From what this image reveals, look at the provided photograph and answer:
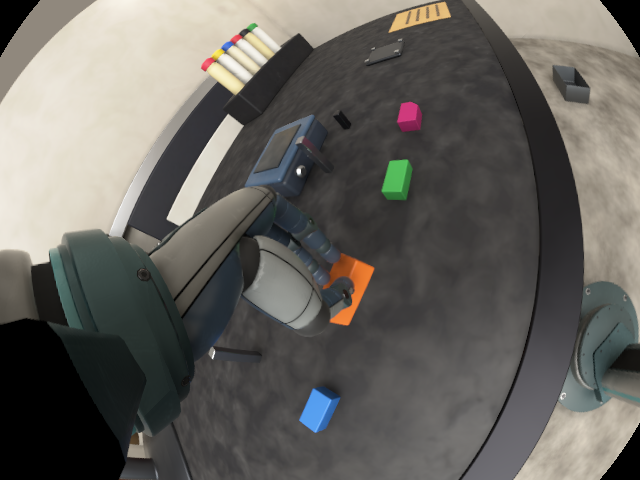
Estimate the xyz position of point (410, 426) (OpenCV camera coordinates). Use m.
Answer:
(0.095, 0.195, 0.161)

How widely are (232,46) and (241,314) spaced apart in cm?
117.1

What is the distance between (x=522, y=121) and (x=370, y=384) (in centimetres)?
40.9

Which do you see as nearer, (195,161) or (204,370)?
(204,370)

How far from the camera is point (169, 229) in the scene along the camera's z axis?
4.176 ft

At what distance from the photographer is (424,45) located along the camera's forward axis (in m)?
0.402

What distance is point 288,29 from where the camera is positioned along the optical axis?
6.400 ft

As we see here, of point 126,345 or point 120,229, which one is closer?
point 126,345

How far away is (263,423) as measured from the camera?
10.38 inches

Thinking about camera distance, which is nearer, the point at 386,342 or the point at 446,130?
the point at 386,342

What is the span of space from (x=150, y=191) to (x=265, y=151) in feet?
3.921

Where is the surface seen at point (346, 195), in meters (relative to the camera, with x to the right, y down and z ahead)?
(0.043, -0.072, 0.353)

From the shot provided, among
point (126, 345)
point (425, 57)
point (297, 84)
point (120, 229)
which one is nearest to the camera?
point (126, 345)

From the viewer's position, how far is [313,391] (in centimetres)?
22.4

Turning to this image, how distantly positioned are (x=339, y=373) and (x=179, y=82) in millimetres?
2332

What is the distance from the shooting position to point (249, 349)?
13.75 inches

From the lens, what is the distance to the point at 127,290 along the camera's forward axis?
34mm

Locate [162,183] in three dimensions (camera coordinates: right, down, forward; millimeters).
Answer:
(-1054, -378, 1194)

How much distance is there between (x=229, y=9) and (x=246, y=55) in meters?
1.966

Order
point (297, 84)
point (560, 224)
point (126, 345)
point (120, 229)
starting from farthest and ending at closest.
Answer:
1. point (120, 229)
2. point (297, 84)
3. point (560, 224)
4. point (126, 345)

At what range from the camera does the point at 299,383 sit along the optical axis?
0.264m

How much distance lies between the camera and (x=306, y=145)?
0.346m

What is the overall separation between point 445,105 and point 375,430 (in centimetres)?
48.6
